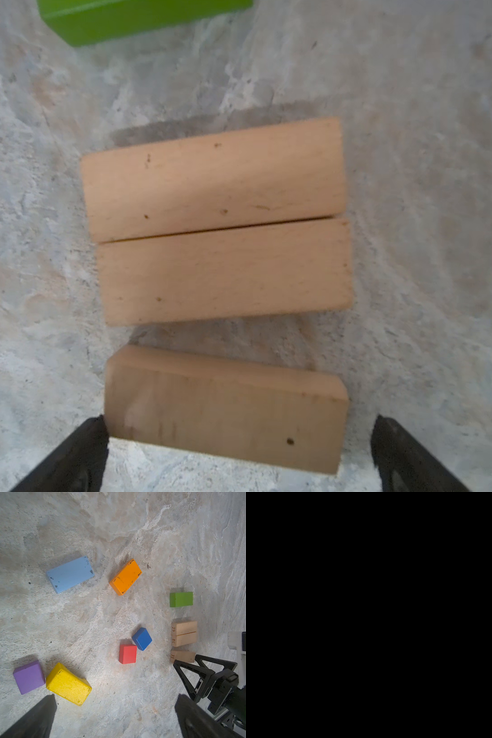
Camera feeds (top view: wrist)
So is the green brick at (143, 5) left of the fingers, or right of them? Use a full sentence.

The green brick at (143, 5) lies to the gripper's left.

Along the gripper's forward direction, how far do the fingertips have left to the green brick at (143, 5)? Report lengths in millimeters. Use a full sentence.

The gripper's remaining advance to be level with the green brick at (143, 5) is 46 mm.

